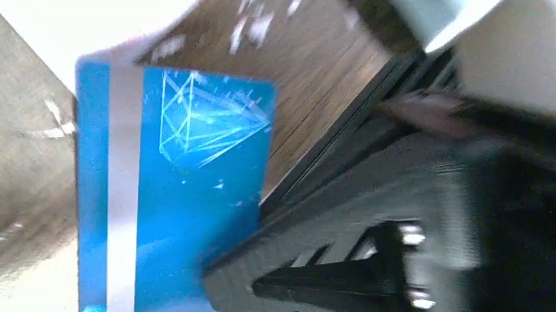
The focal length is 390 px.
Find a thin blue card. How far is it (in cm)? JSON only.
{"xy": [174, 142], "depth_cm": 10.8}
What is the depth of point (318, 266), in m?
0.139
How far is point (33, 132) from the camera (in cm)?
10.1
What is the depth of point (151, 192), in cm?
11.2
